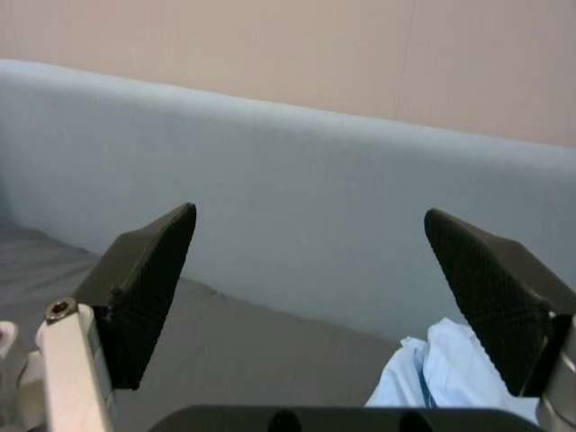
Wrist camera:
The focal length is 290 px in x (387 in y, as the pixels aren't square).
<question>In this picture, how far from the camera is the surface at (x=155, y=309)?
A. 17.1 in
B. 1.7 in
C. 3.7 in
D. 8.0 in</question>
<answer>C</answer>
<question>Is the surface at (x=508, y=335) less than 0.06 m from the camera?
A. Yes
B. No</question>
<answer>B</answer>
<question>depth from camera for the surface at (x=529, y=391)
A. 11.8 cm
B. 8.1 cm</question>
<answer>B</answer>
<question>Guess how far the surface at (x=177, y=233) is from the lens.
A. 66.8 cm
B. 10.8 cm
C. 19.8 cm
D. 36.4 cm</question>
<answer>B</answer>
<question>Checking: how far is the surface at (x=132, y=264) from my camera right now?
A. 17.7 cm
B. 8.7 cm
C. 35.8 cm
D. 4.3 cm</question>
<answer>B</answer>
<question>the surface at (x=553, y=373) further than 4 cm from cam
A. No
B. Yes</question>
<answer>B</answer>
